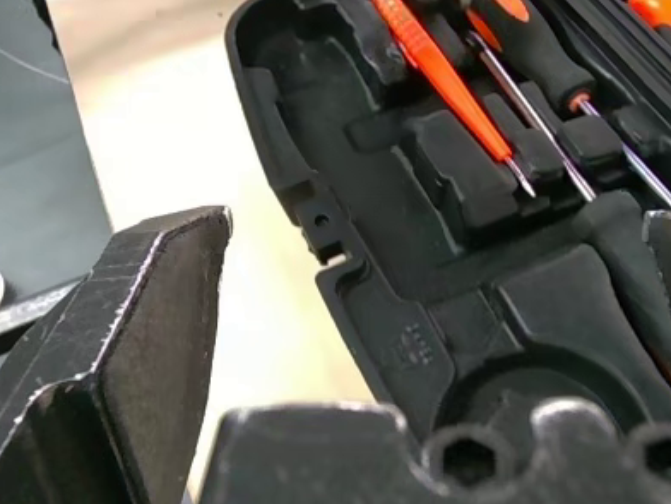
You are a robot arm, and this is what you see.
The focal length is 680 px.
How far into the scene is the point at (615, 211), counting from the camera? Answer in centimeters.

21.0

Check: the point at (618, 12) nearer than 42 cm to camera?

Yes

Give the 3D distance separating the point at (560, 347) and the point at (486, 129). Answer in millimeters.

85

